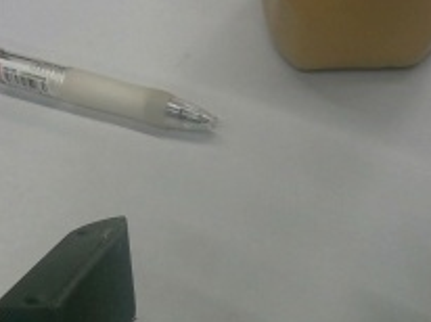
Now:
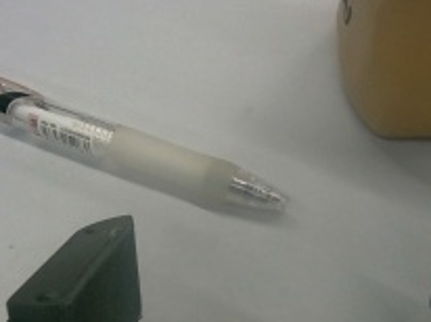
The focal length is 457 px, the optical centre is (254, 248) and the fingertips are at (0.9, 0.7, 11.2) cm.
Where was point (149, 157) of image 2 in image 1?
[97, 92]
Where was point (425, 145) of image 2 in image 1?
[339, 76]
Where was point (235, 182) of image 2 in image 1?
[170, 108]
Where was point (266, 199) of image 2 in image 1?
[198, 120]
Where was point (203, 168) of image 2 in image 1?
[143, 98]
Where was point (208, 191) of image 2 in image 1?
[148, 119]
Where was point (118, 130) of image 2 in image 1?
[69, 72]
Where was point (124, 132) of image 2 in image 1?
[74, 73]
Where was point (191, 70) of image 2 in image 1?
[136, 25]
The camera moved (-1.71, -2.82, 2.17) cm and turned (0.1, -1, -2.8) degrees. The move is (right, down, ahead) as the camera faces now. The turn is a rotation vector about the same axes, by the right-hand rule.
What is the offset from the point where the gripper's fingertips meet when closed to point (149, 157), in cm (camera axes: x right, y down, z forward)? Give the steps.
In image 1: (97, 92)
Lens distortion: small
Corrected for the turn = (97, 92) rotated by (-0.1, 1, 2.8) degrees = (114, 87)
Parallax in y = 87 - 157 = -70 px
Pixels from centre = 87 - 248 = -161 px
Depth = (focal length * move down - pixels from centre * move ahead) / parallax = (457 * (-2.82) - (-161) * 2.17) / (-70) = (-1288.74 - (-349.37)) / (-70) = -939.37 / (-70) = 13.4 cm
Right of the camera = (x - centre x) * depth / focal length = (149 - 254) * 13.4 / 457 = -3.1 cm
Down from the camera = (y - centre y) * depth / focal length = (157 - 248) * 13.4 / 457 = -2.7 cm
Offset = (right, down, depth) - fingertips = (-3.1, -2.7, 13.4) - (0.9, 0.7, 11.2) = (-4.0, -3.4, 2.2) cm
Between the fingers? no
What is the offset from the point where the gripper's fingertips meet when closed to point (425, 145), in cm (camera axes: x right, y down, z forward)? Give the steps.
In image 1: (339, 76)
Lens distortion: small
Corrected for the turn = (339, 76) rotated by (-0.1, 1, 2.8) degrees = (356, 81)
Parallax in x = 356 - 425 = -69 px
Pixels from centre = 356 - 254 = 102 px
Depth = (focal length * move right - pixels from centre * move ahead) / parallax = (457 * (-1.71) - 102 * 2.17) / (-69) = (-781.47 - 221.34) / (-69) = -1002.81 / (-69) = 14.5 cm
Right of the camera = (x - centre x) * depth / focal length = (425 - 254) * 14.5 / 457 = 5.4 cm
Down from the camera = (y - centre y) * depth / focal length = (145 - 248) * 14.5 / 457 = -3.3 cm
Offset = (right, down, depth) - fingertips = (5.4, -3.3, 14.5) - (0.9, 0.7, 11.2) = (4.5, -4.0, 3.3) cm
Between the fingers? no
